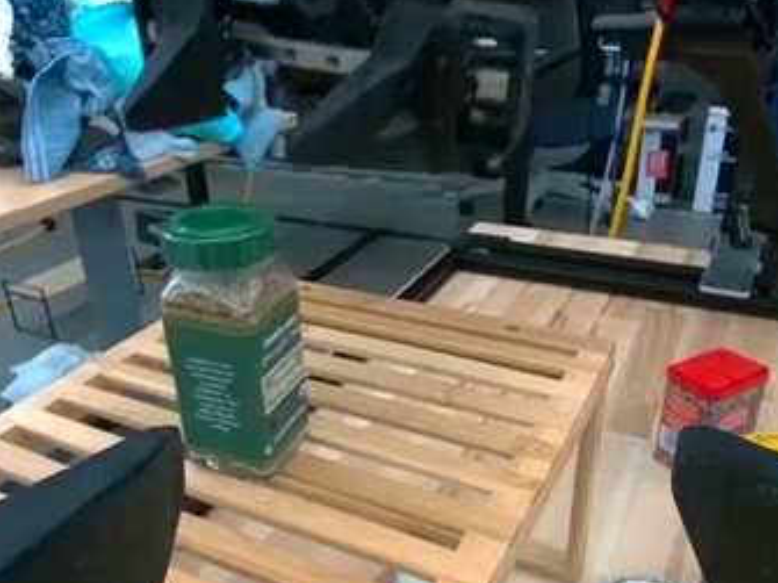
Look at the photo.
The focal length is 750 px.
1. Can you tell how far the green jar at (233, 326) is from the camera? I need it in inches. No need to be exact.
11
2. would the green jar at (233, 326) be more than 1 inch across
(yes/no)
Yes
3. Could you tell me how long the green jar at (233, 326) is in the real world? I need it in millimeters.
109
